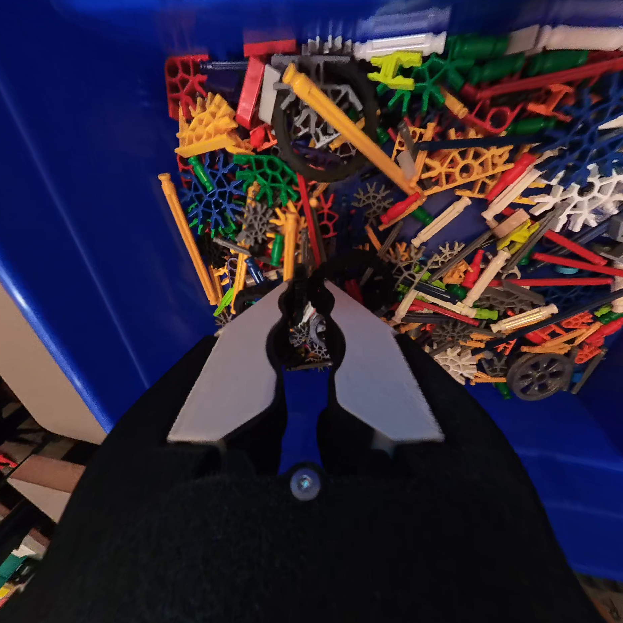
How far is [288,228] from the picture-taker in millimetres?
141

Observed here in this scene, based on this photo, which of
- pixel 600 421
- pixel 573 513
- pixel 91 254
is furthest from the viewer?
pixel 600 421

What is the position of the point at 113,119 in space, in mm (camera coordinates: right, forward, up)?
(-82, 111, 80)

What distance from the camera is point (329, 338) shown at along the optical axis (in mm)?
106

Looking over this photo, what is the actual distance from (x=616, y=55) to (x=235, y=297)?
0.614 feet

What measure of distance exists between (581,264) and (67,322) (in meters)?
0.23

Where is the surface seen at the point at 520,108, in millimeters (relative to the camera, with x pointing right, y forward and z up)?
(84, 108, 82)

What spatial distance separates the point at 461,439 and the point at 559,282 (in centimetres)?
13.3

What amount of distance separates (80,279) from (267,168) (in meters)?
0.09

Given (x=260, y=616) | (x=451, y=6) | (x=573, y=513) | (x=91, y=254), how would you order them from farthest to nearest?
(x=573, y=513)
(x=91, y=254)
(x=451, y=6)
(x=260, y=616)

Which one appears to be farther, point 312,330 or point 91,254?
point 312,330

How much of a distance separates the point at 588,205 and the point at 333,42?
131mm

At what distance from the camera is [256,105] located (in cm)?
11.4

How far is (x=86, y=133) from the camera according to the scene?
4.03 inches

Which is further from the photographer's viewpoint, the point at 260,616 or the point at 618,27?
the point at 618,27

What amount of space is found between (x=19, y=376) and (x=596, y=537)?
1.718ft

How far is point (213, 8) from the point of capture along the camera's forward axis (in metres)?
0.09

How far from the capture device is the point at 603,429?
168 mm

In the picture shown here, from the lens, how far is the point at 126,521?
1.94 inches

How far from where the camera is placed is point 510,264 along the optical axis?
0.14m

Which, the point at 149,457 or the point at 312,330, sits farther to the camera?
the point at 312,330

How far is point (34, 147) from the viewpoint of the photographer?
3.48 inches

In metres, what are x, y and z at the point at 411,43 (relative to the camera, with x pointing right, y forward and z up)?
(0.037, 0.099, 0.098)
